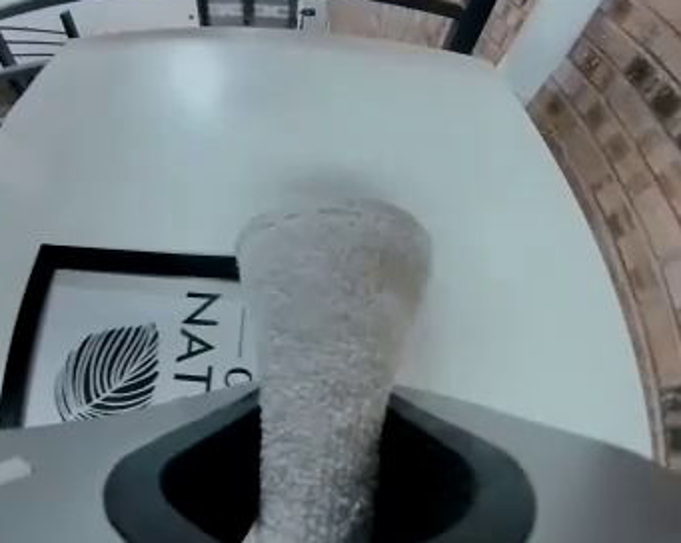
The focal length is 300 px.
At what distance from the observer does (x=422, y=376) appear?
175 millimetres

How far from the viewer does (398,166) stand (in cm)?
23.5

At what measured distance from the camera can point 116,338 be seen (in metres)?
0.15

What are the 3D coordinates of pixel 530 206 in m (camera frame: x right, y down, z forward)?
(0.175, -0.056, 0.247)

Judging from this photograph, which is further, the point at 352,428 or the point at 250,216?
the point at 250,216

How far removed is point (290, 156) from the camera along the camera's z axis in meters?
0.22

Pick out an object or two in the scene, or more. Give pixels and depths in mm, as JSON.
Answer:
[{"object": "grey cloth", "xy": [320, 372], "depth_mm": 84}]

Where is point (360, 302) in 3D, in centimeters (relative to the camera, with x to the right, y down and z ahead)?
(0.6, 1.0, 9.4)

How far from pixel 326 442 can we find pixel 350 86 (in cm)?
30.1

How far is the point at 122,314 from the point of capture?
15.4 cm

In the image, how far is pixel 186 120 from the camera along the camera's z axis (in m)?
0.22

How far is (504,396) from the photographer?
0.18 metres

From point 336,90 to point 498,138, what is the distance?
176 mm

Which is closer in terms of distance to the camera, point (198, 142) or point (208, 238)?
point (208, 238)

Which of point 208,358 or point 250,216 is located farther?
point 250,216

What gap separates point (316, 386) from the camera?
0.08 meters

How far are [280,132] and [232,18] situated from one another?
182.70 inches

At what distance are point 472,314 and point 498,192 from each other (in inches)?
4.77
